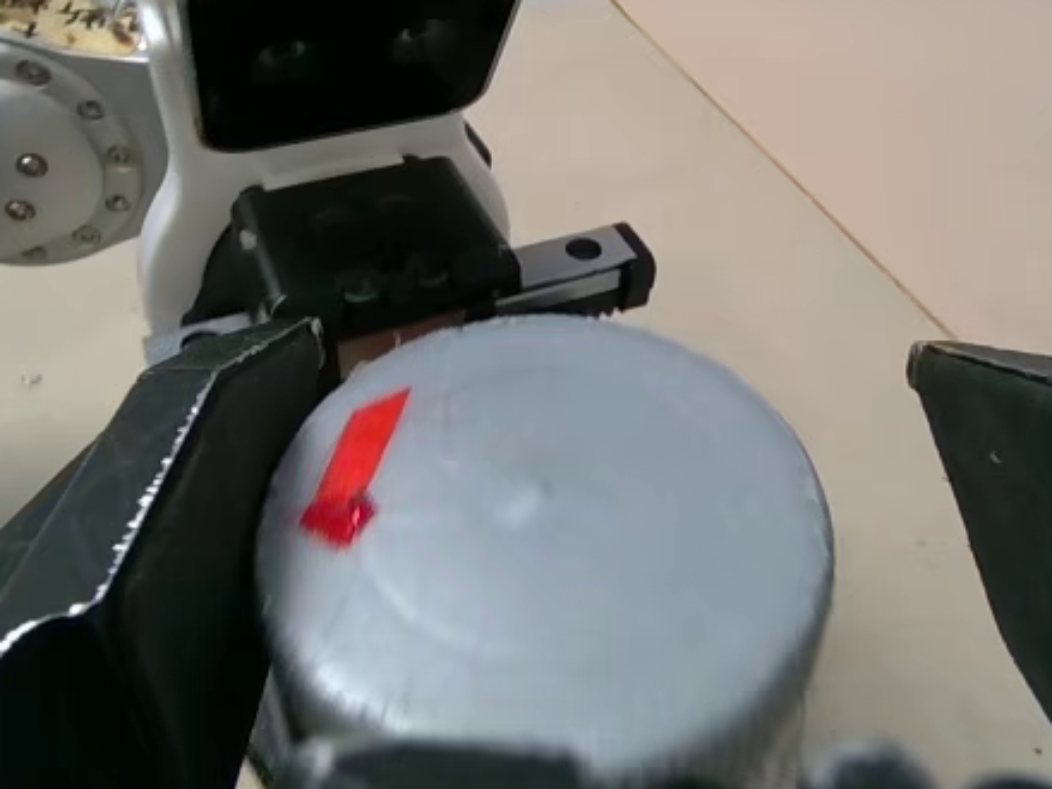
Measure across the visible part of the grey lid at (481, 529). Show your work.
True size ≈ 4.5 cm
Endpoints: (269, 494), (827, 588)
Size in pixels = sqrt((827 - 269)^2 + (588 - 494)^2) = 566 px
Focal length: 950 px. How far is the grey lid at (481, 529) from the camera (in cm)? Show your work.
Distance from the camera = focal length * true size / size in pixels = 950 * 4.5 / 566 = 7.6 cm
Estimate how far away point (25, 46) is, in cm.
17.8
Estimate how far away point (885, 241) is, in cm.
44.6
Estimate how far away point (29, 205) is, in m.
0.202
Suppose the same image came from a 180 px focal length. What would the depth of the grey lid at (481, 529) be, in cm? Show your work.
Distance from the camera = focal length * true size / size in pixels = 180 * 4.5 / 566 = 1.4 cm
